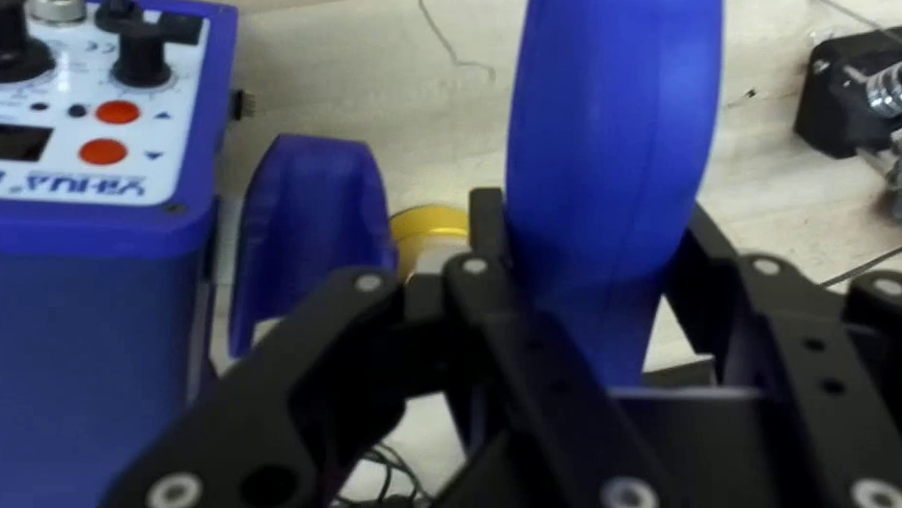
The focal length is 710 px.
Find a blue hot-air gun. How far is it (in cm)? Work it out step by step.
Pixel: (618, 57)
Opposite edges: (516, 78), (716, 109)
Apparent span = sqrt((716 - 516)^2 + (109 - 78)^2) = 202 px
Real span ≈ 3.6 cm
Depth = focal length * real span / apparent span = 710 * 3.6 / 202 = 12.7 cm
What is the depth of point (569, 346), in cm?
9.7
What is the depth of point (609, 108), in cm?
12.0
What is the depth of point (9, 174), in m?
0.178
